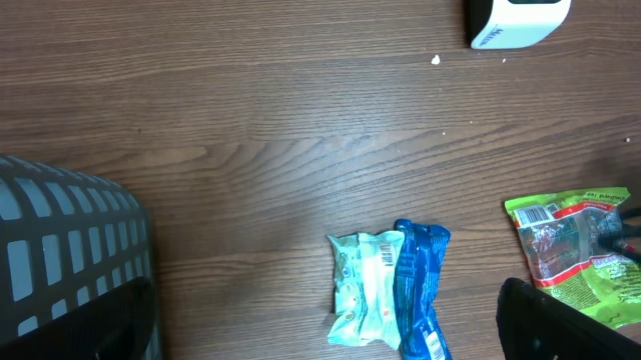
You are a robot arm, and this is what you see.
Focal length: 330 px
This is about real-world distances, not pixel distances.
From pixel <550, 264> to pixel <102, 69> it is fifty-six centimetres.
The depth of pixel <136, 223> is thirty centimetres.
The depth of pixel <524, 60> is forty centimetres.
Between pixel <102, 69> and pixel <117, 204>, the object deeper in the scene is pixel <102, 69>.
